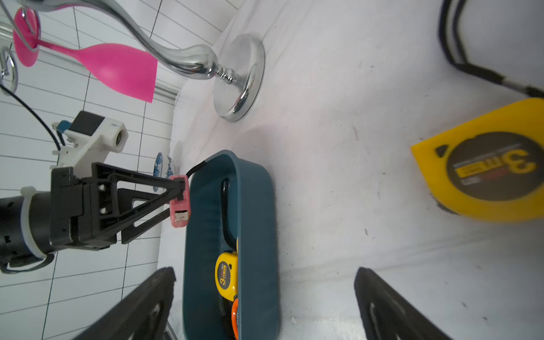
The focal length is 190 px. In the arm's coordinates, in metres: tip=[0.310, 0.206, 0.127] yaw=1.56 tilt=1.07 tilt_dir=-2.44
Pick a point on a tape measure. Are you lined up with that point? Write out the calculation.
Tape measure: at (480, 163)
Where the gripper would land if it went straight down: (364, 257)
Error right in the picture: about 0.079 m
Error up in the picture: about 0.056 m
Picture right, in the arm's axes = (cos(yaw), sin(yaw)) = (cos(1.56), sin(1.56)) = (0.011, 1.000)
Picture up, in the arm's axes = (-sin(yaw), cos(yaw)) = (-1.000, 0.011)
Move = error right * picture right + error up * picture up = 0.079 * (0.011, 1.000) + 0.056 * (-1.000, 0.011) = (-0.055, 0.080) m
Goal = tip + move = (0.310, 0.206) + (-0.055, 0.080) = (0.255, 0.286) m
Length of the move = sqrt((-0.055)^2 + 0.080^2) = 0.097 m
Lined up (within 0.02 m)? 0.097 >= 0.02, so no
